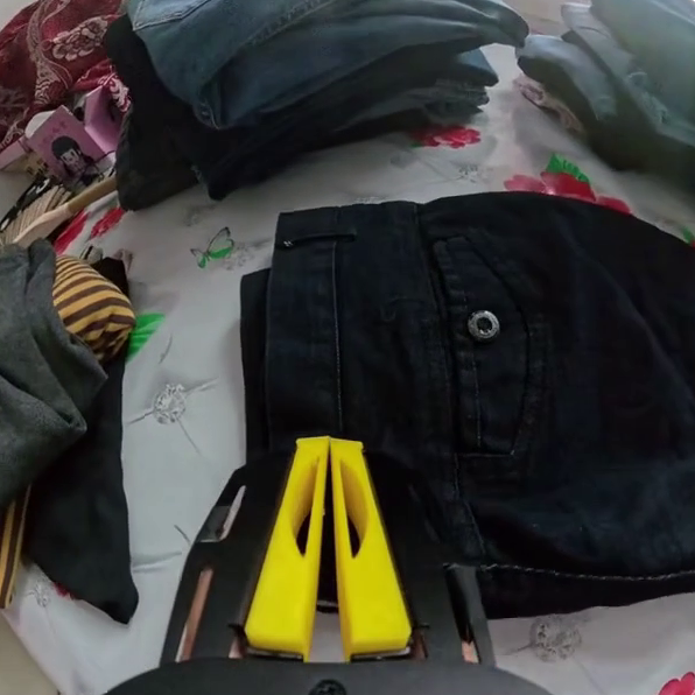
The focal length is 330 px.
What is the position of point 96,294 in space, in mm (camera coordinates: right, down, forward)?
(-205, -58, 228)

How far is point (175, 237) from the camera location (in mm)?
350

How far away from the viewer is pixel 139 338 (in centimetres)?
28.2

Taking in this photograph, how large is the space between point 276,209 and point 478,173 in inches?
8.07

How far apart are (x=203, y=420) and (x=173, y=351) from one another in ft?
0.258

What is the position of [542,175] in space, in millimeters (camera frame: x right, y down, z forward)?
(200, -194, 296)

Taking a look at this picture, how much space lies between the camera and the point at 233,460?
201 millimetres

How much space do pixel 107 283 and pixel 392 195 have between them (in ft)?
0.873

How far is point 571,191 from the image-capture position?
0.279 m

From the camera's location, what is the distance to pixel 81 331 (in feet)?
0.703

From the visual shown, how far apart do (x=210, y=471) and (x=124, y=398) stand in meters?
0.125

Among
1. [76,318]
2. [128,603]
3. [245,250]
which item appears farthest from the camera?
[245,250]

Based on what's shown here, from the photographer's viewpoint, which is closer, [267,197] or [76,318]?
[76,318]

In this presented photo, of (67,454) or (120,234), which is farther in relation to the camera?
(120,234)

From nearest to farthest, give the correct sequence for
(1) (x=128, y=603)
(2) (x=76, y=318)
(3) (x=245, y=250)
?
1. (1) (x=128, y=603)
2. (2) (x=76, y=318)
3. (3) (x=245, y=250)

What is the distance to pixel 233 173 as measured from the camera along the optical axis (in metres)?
0.306

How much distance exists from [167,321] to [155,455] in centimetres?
12.7

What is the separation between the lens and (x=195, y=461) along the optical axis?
20.7cm

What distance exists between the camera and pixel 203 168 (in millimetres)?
296

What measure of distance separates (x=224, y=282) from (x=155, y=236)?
17.1cm

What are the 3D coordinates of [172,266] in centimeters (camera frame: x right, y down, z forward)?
(-18.3, -9.5, 32.3)

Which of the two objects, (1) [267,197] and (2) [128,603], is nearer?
(2) [128,603]

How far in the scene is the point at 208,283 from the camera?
11.51 inches
